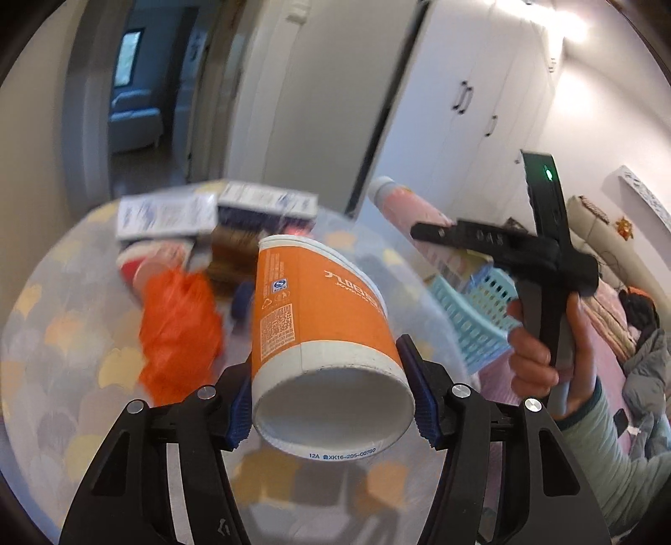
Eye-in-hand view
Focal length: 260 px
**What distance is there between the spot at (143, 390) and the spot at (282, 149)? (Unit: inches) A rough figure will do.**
40 in or so.

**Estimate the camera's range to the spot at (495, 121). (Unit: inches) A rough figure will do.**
Looks like 37 in.

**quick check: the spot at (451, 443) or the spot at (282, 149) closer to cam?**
Pretty sure it's the spot at (451, 443).

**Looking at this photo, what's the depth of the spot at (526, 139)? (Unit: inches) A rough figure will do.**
Approximately 55 in.

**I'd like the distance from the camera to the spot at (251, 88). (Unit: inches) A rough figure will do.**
I'd say 30 in.

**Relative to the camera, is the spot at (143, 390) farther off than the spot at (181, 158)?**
no

